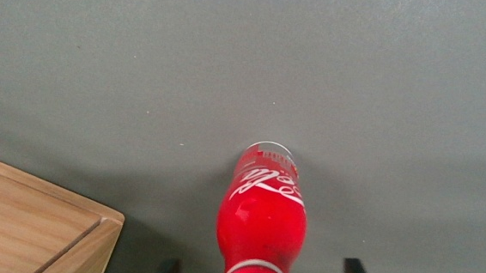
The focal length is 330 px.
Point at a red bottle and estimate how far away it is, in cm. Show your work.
Pixel: (262, 211)
Endpoints: (220, 247), (300, 249)
Size in pixels = √((300 − 220)² + (249 − 247)²) = 80 px
Physical size ≈ 3.9 cm
Depth = focal length × physical size / size in pixels = 330 × 3.9 / 80 = 16.1 cm
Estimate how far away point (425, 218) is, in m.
0.312
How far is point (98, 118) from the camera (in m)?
0.278
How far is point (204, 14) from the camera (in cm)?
26.0
